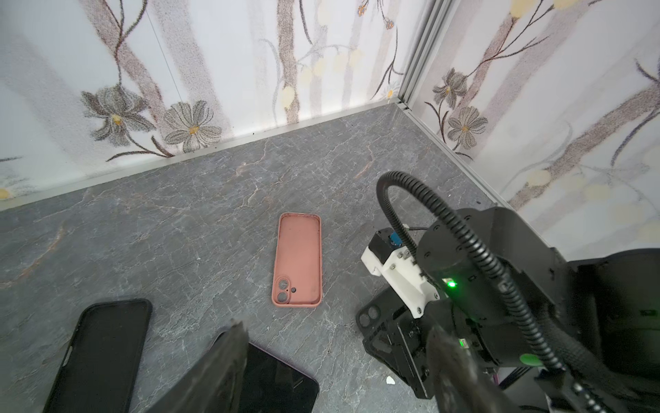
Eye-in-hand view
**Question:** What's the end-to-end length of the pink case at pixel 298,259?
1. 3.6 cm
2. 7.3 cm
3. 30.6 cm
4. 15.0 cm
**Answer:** 4

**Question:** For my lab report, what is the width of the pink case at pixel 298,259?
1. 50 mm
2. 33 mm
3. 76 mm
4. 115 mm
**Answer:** 3

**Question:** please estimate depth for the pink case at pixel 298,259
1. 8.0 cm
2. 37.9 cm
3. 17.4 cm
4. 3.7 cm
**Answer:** 2

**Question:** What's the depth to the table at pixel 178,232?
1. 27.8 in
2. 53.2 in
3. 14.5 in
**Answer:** 3

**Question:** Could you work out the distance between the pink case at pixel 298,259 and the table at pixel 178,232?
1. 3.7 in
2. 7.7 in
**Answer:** 2

